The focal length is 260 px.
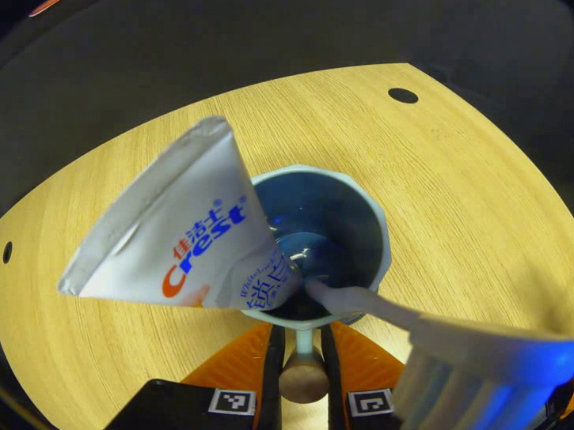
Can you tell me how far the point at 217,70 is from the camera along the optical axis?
1.000ft

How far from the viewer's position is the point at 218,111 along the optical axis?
361mm

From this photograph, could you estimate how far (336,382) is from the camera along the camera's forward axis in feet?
0.24

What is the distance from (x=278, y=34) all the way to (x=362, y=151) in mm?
228

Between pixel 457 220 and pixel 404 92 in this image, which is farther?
pixel 404 92

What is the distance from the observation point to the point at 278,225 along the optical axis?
162 millimetres

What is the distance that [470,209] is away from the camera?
25.5 centimetres

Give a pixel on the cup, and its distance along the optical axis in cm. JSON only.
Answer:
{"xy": [351, 205], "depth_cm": 12.4}

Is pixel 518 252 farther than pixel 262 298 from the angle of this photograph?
Yes

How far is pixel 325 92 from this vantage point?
14.59 inches

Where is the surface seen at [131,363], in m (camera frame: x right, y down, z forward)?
(-0.166, 0.170, 0.181)

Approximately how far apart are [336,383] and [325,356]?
0.073ft

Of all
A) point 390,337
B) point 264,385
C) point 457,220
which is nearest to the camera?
point 264,385

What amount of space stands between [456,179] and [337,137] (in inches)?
6.81

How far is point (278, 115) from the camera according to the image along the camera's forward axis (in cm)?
34.9

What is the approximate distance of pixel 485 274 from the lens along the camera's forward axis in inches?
8.37

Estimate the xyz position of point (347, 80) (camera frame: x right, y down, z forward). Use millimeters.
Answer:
(103, -276, 385)

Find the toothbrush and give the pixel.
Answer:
[485, 395]

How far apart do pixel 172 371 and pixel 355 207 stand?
0.23m
